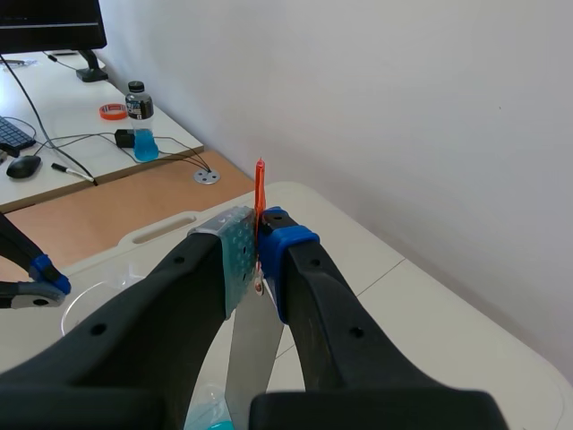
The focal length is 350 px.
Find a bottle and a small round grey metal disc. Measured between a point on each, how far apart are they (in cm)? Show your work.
Bottle: pixel (138, 100), depth ≈ 92.3 cm
Small round grey metal disc: pixel (201, 176), depth ≈ 103.8 cm
Difference across the image ≈ 23.8 cm
Depth difference = 103.8 - 92.3 = 11.5 cm
Total distance = sqrt(difference across the image^2 + depth difference^2) = sqrt(23.8^2 + 11.5^2) = 26.4 cm
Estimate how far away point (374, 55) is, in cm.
61.9
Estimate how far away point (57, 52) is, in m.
1.544
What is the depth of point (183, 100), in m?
1.178
